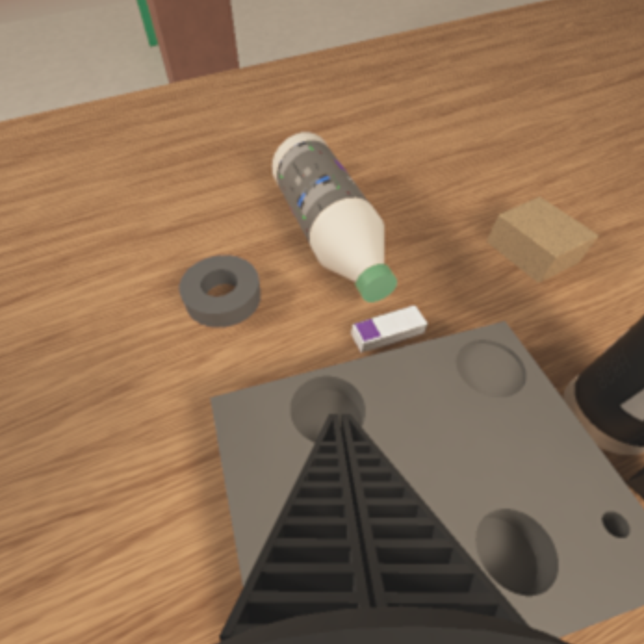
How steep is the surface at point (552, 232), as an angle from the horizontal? 0°
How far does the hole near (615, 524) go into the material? 0.014 meters
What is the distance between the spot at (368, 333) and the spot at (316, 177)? 0.150 meters
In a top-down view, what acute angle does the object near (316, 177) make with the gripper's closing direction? 71°
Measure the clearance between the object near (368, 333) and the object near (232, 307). 0.085 meters
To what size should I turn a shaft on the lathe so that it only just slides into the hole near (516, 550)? 0.041 meters
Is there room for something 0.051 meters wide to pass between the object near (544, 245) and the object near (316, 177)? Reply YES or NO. YES
